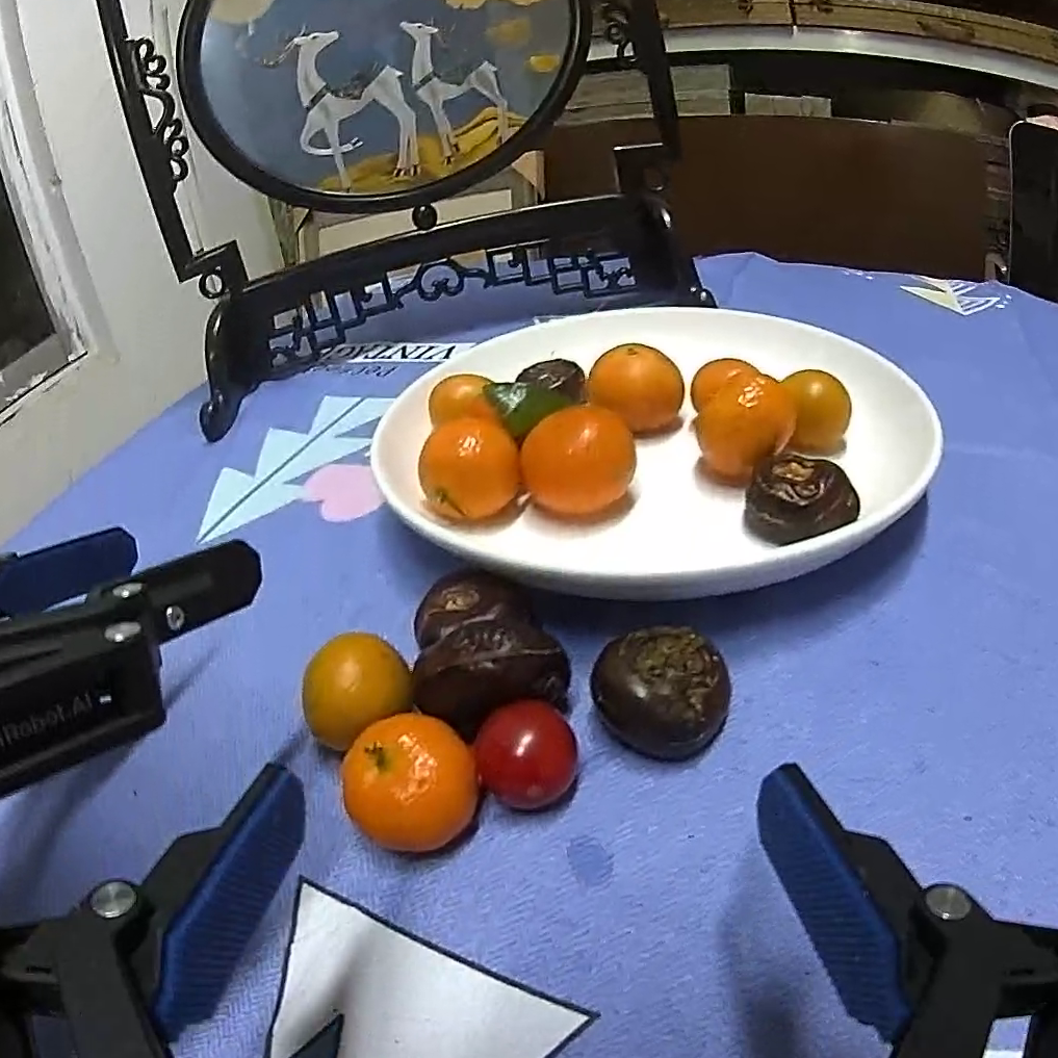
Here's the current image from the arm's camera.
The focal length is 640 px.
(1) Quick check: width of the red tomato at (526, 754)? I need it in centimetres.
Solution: 2.7 cm.
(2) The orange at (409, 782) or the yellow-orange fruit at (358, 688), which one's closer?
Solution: The orange.
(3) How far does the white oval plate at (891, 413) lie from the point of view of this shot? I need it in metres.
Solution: 0.255 m.
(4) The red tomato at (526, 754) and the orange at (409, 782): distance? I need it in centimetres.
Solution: 3.1 cm.
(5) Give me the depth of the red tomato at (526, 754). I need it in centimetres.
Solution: 16.2 cm.
